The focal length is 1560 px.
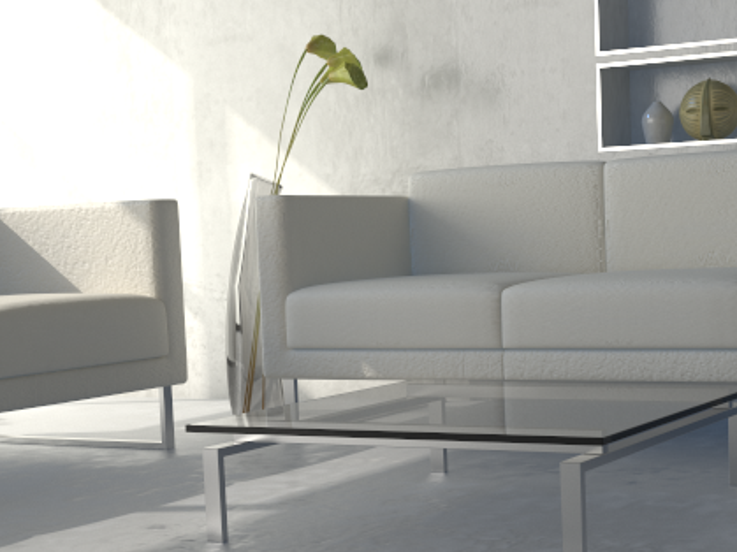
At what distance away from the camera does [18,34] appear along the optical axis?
206 inches

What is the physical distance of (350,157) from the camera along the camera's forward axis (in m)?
4.60

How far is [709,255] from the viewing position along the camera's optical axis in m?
3.81

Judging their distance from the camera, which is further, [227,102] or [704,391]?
[227,102]

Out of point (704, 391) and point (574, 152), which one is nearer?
point (704, 391)

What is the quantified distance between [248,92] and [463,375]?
5.24 feet

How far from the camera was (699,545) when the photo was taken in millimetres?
2306

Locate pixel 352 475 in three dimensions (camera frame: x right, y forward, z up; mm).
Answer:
(-32, 3163, -407)

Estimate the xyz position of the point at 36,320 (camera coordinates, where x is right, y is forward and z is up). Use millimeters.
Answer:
(-697, 3301, -96)

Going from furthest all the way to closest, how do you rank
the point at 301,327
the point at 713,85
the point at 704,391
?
the point at 713,85 → the point at 301,327 → the point at 704,391

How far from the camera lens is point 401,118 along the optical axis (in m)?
4.51

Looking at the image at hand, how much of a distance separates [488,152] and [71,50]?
1.54 metres

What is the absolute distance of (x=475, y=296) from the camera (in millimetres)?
3468

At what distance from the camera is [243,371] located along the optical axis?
4213 millimetres

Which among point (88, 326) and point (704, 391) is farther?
point (88, 326)

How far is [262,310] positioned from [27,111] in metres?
1.81

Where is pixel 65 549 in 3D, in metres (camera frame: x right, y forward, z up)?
(-0.49, 2.51, -0.44)

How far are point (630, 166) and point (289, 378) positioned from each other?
1.00 meters

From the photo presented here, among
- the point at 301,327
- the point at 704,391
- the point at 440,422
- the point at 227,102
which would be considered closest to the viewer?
the point at 440,422

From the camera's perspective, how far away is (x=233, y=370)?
4.23m

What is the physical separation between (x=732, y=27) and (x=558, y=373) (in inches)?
52.7

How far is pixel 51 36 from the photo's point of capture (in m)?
5.17

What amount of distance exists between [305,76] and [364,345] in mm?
1306
